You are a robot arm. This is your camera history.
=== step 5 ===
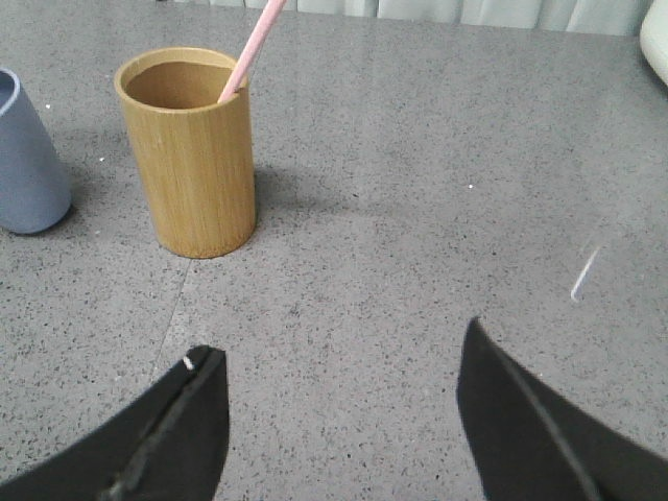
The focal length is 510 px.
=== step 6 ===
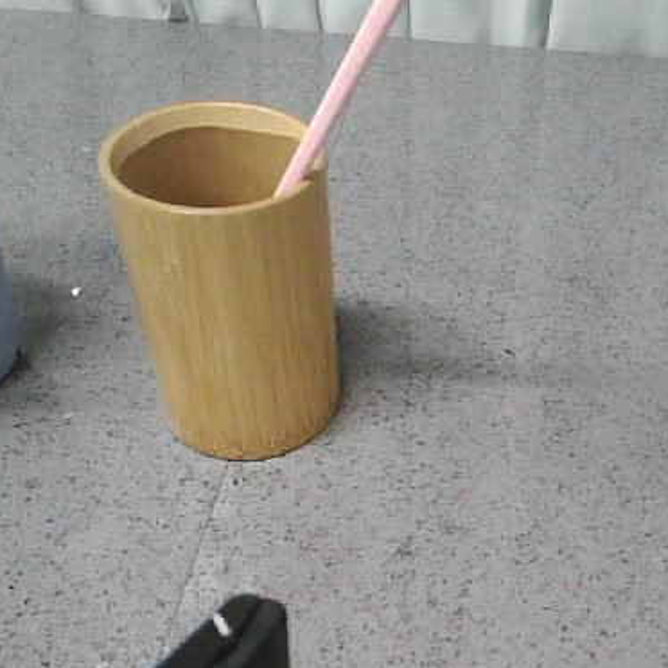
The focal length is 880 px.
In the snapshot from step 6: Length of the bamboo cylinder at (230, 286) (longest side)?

15.0 centimeters.

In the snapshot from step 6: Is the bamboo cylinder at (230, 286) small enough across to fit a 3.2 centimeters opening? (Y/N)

N.

